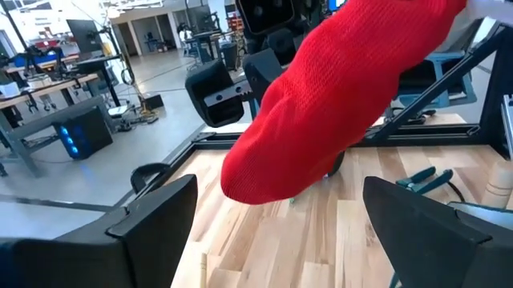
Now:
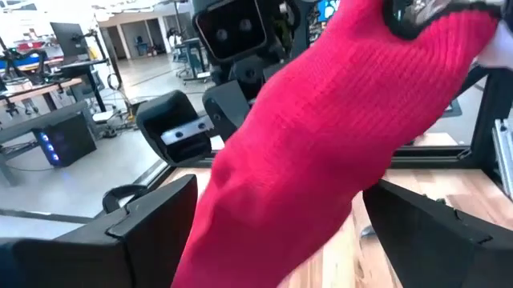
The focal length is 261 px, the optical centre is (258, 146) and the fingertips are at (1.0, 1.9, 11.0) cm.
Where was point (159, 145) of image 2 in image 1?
[202, 106]
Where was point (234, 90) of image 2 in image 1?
[269, 55]
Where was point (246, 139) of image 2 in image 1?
[291, 73]
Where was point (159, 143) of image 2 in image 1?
[202, 105]
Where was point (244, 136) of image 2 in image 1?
[290, 72]
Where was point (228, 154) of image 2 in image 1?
[277, 84]
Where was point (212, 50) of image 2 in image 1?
[249, 25]
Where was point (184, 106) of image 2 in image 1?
[223, 74]
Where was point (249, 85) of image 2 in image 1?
[280, 53]
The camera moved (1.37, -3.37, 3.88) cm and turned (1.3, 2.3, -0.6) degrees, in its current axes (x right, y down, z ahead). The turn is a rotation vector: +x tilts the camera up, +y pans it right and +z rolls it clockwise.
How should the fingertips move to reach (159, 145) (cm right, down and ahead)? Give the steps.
Match in image 1: (202, 106)
Lens distortion: small
With the camera's turn undone = (202, 106) rotated by (-1.3, -2.3, 0.6) degrees = (192, 111)
Shift in y = 111 - 145 = -34 px
Pixels from centre = 111 - 146 = -35 px
Depth = (focal length * move down - pixels from centre * move ahead) / shift = (261 * (-3.37) - (-35) * 3.88) / (-34) = (-879.57 - (-135.8)) / (-34) = -743.77 / (-34) = 21.9 cm
Right of the camera = (x - centre x) * depth / focal length = (159 - 258) * 21.9 / 261 = -8.3 cm
Down from the camera = (y - centre y) * depth / focal length = (145 - 146) * 21.9 / 261 = -0.1 cm
Offset = (right, down, depth) - fingertips = (-8.3, -0.1, 21.9) - (1.0, 1.9, 11.0) = (-9.3, -2.0, 10.9) cm
Between the fingers? no
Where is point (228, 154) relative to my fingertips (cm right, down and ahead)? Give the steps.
Match in image 1: (277, 84)
Lens distortion: small
With the camera's turn undone = (277, 84) rotated by (-1.3, -2.3, 0.6) degrees = (267, 90)
Shift in y = 90 - 154 = -64 px
Pixels from centre = 90 - 146 = -56 px
Depth = (focal length * move down - pixels from centre * move ahead) / shift = (261 * (-3.37) - (-56) * 3.88) / (-64) = (-879.57 - (-217.28)) / (-64) = -662.29 / (-64) = 10.3 cm
Right of the camera = (x - centre x) * depth / focal length = (228 - 258) * 10.3 / 261 = -1.2 cm
Down from the camera = (y - centre y) * depth / focal length = (154 - 146) * 10.3 / 261 = 0.3 cm
Offset = (right, down, depth) - fingertips = (-1.2, 0.3, 10.3) - (1.0, 1.9, 11.0) = (-2.2, -1.6, -0.7) cm
Between the fingers? maybe
